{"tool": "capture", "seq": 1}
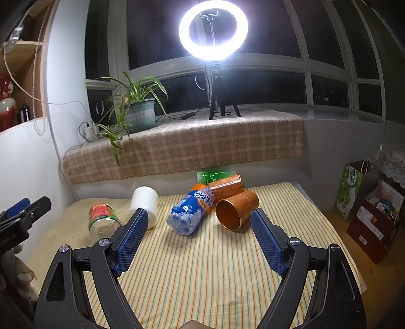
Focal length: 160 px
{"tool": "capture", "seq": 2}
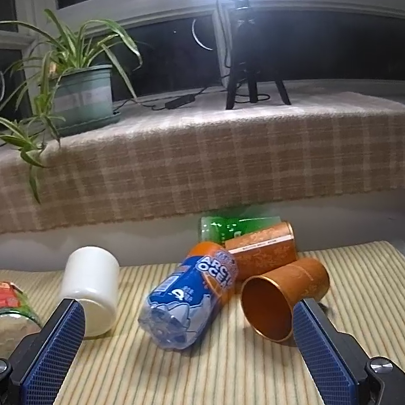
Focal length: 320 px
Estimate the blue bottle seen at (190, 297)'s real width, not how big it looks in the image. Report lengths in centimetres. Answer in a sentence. Measured across, the blue bottle seen at (190, 297) comes to 6.3 centimeters.
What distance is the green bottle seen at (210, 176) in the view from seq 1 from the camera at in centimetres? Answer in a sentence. Looking through the camera, the green bottle seen at (210, 176) in the view from seq 1 is about 44.4 centimeters away.
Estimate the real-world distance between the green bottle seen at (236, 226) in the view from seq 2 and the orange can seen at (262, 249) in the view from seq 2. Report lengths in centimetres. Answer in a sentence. The vector from the green bottle seen at (236, 226) in the view from seq 2 to the orange can seen at (262, 249) in the view from seq 2 has a length of 7.4 centimeters.
